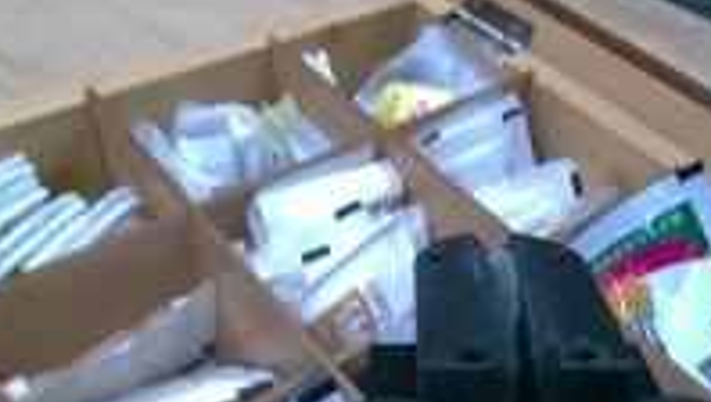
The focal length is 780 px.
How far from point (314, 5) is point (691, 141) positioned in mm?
277

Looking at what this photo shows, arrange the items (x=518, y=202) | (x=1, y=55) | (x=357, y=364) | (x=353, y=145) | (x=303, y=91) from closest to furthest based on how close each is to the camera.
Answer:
(x=357, y=364) < (x=353, y=145) < (x=518, y=202) < (x=303, y=91) < (x=1, y=55)

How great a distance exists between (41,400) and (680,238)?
19.0 centimetres

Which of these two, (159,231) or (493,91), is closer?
(159,231)

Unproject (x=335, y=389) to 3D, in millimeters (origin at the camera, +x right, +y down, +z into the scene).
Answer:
(-4, 44, 181)

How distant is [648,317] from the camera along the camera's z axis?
8.82 inches

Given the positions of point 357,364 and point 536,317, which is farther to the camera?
point 357,364

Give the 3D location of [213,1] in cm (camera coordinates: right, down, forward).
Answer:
(-8.2, -11.6, 47.5)

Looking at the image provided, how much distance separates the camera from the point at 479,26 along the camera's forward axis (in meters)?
0.319

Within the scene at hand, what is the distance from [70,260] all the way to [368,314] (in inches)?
3.23

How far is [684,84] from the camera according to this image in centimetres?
26.1

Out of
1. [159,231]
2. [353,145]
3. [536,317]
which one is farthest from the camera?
[353,145]

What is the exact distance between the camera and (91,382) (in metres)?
0.216

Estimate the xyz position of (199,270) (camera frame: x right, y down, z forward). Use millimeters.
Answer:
(-46, 21, 239)

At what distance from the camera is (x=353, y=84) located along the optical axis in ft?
1.082

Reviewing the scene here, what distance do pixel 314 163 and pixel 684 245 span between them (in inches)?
4.69

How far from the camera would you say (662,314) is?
22.6 centimetres

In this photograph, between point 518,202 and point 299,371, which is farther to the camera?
point 518,202

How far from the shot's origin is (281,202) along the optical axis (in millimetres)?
239

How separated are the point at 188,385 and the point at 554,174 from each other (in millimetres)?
152

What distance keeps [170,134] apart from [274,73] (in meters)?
0.047

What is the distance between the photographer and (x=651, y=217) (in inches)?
9.30

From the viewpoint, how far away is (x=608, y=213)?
0.228 meters
